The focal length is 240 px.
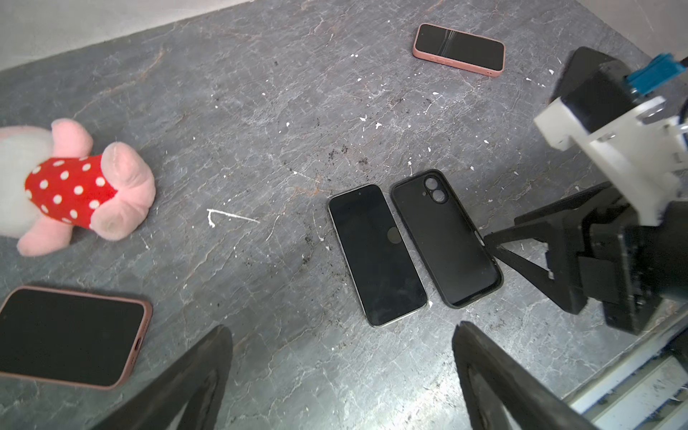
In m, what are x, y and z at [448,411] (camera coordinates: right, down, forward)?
(0.100, 0.183, 0.229)

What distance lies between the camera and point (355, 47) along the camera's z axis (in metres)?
0.42

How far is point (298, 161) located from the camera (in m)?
0.33

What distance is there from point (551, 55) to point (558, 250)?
0.43 metres

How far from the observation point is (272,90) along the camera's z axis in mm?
379

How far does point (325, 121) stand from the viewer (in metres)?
0.36

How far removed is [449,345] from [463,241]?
10.9 centimetres

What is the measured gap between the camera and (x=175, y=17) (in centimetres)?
44.9

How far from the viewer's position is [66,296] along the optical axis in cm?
25.4

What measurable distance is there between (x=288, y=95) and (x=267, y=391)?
360 millimetres

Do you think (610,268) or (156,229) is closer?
(610,268)

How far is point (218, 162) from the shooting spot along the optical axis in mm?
329

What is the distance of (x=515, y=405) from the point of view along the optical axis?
0.06 meters

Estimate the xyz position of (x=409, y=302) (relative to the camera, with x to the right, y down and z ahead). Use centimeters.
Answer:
(7.2, 9.8, 26.2)

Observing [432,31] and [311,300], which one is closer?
[311,300]

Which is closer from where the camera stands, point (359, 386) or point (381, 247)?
point (359, 386)

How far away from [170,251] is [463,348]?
0.32m
